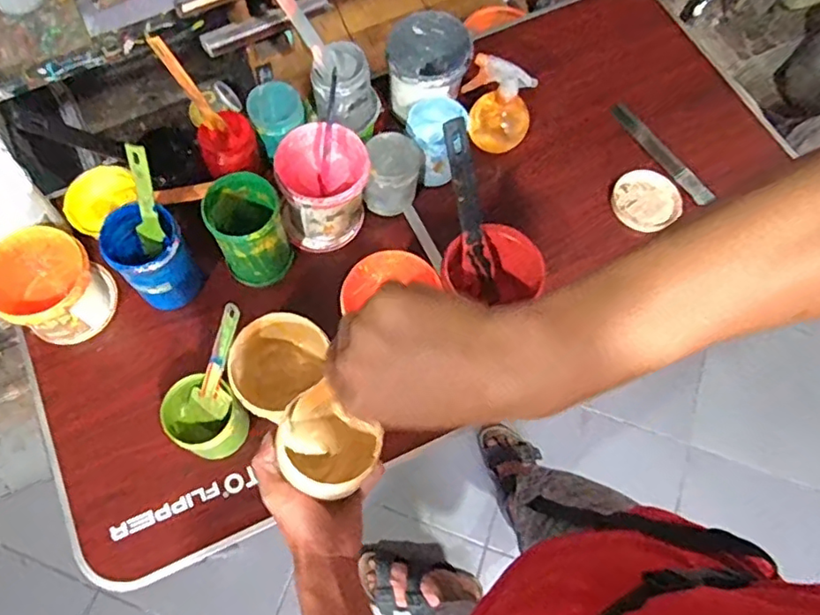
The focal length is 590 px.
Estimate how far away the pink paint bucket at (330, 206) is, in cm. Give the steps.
Edges: (319, 122), (319, 253)
Physical size: about 19.2 cm
Apparent size = 253 - 122 = 131 px
Depth = focal length * physical size / apparent size = 590 * 19.2 / 131 = 86.5 cm
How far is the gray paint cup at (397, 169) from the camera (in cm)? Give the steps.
Edges: (393, 132), (393, 216)
Physical size: about 12.5 cm
Apparent size = 216 - 132 = 84 px
Depth = focal length * physical size / apparent size = 590 * 12.5 / 84 = 87.8 cm
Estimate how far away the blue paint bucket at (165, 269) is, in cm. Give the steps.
Edges: (112, 211), (196, 296)
Physical size: about 16.5 cm
Apparent size = sqrt((196 - 112)^2 + (296 - 211)^2) = 120 px
Depth = focal length * physical size / apparent size = 590 * 16.5 / 120 = 81.1 cm
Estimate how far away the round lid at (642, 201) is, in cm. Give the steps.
Edges: (610, 201), (683, 201)
Physical size: about 11.3 cm
Apparent size = 683 - 610 = 73 px
Depth = focal length * physical size / apparent size = 590 * 11.3 / 73 = 91.3 cm
